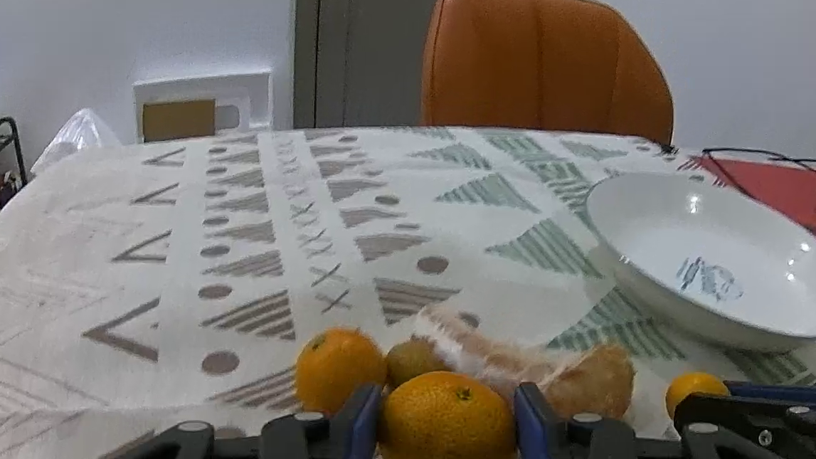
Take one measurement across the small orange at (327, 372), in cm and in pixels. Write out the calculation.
True size ≈ 3.8 cm
Edge pixels: (296, 391), (376, 344)
Apparent size = √((376 - 296)² + (391 - 344)²) = 93 px
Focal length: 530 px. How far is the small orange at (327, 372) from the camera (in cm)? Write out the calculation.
Distance from the camera = focal length · true size / apparent size = 530 · 3.8 / 93 = 21.7 cm
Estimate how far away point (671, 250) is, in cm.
36.5
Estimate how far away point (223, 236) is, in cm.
32.1
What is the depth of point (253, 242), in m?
0.318
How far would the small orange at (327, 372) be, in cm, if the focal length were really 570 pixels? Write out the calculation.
Distance from the camera = focal length · true size / apparent size = 570 · 3.8 / 93 = 23.3 cm
